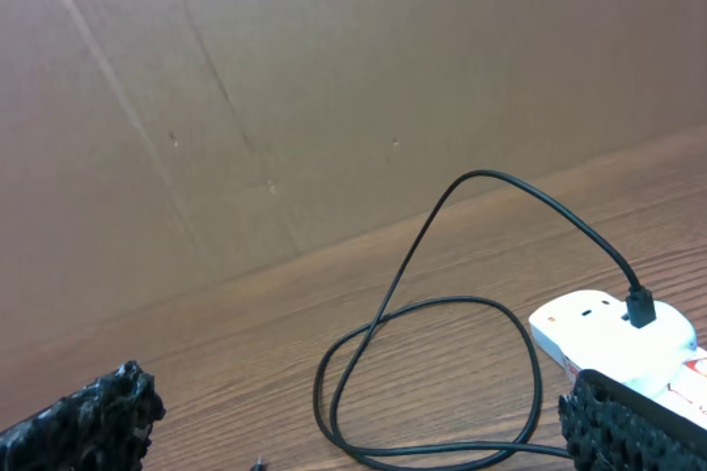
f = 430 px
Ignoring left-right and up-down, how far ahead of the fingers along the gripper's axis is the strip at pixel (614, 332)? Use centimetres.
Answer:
13.3
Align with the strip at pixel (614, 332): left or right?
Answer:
right
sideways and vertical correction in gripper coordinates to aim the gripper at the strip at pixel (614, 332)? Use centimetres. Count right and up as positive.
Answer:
14.7, -8.7
